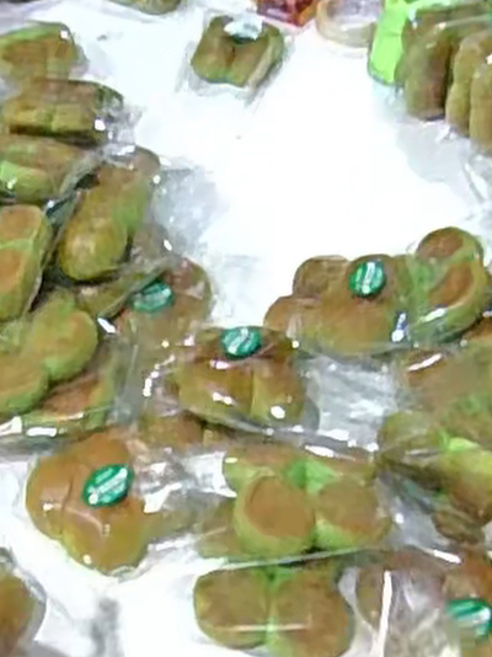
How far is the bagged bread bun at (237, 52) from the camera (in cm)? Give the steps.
Edge pixels: (192, 53), (284, 53)
Real span ≈ 11.0 cm
Span in pixels = 284 − 192 = 92 px
Focal length ≈ 950 px
Distance = focal length × real span / span in pixels = 950 × 11.0 / 92 = 113.6 cm
